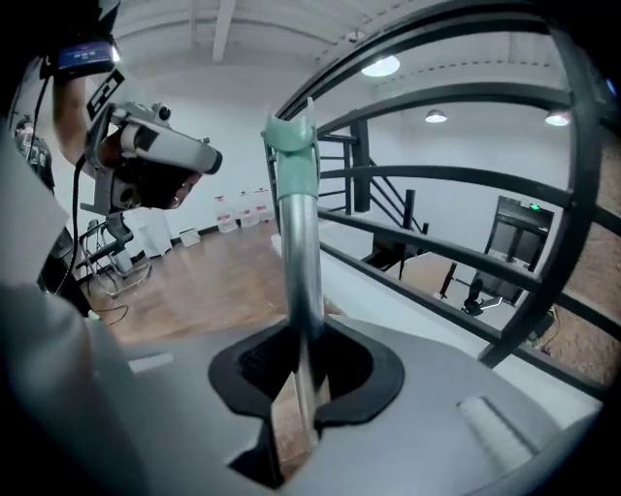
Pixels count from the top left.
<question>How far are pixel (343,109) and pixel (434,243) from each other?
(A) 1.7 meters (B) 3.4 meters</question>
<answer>(B) 3.4 meters</answer>
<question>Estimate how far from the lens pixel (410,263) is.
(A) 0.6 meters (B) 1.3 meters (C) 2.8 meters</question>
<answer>(C) 2.8 meters</answer>
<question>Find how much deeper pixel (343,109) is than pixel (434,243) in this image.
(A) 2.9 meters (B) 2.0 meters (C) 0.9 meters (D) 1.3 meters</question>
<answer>(B) 2.0 meters</answer>
